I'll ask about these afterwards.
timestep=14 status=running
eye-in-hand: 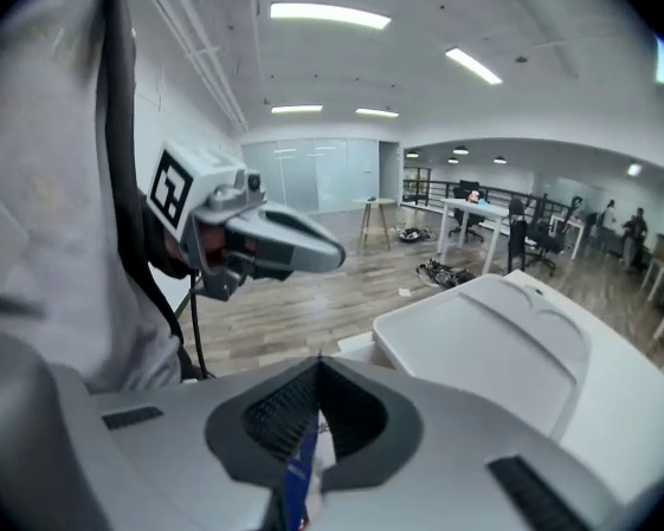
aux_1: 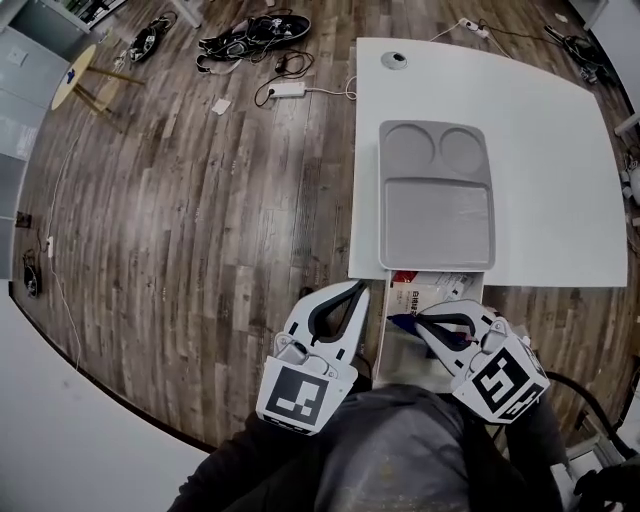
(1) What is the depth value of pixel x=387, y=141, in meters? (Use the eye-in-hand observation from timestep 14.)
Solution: 5.00
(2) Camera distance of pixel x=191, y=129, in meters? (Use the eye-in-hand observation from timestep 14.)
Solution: 1.75
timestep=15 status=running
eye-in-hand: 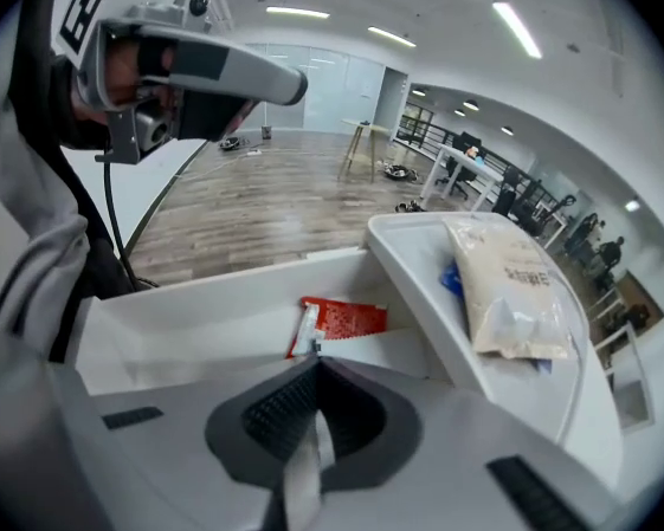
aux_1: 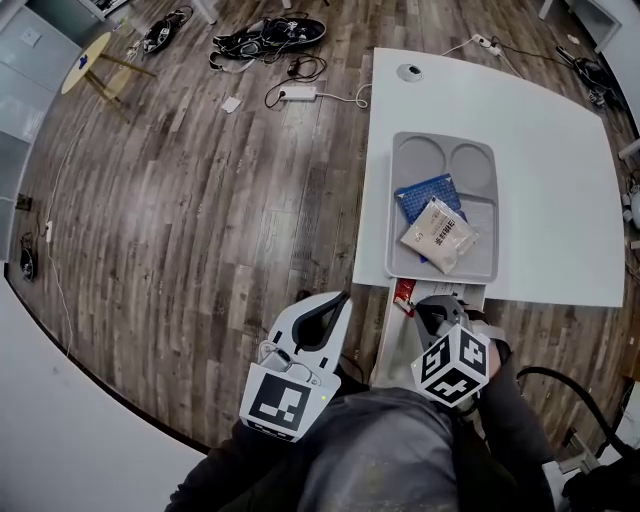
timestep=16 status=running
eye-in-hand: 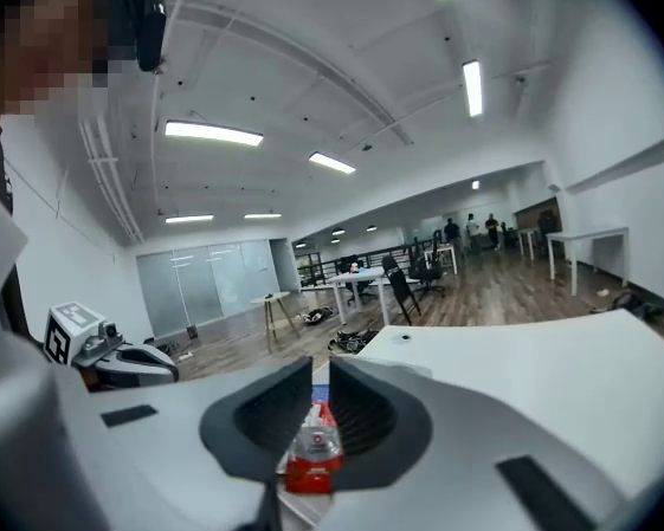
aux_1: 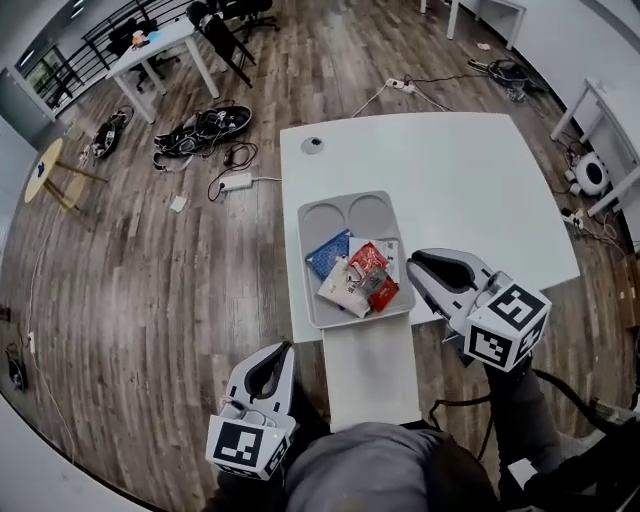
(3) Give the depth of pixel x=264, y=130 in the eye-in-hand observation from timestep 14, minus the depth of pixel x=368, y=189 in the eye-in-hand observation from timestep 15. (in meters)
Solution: 1.94
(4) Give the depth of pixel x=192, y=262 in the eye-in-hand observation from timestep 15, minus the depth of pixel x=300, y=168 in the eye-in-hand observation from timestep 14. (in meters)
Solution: -3.83
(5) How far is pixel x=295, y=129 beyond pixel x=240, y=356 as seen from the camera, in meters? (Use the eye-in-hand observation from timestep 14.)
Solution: 3.27
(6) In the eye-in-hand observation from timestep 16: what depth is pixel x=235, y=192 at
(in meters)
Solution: 4.62
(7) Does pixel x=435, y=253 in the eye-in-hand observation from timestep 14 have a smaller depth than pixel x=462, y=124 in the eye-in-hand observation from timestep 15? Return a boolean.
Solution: true
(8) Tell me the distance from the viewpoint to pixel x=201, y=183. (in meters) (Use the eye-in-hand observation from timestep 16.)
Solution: 3.59
